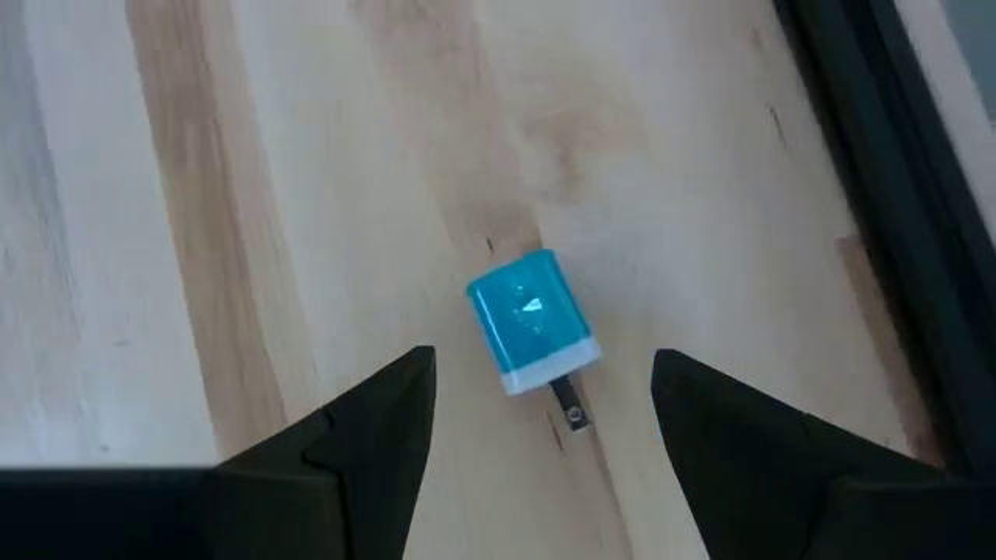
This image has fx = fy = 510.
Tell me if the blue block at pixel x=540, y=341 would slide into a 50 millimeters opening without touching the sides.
Yes
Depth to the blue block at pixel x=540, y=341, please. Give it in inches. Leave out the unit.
5.2
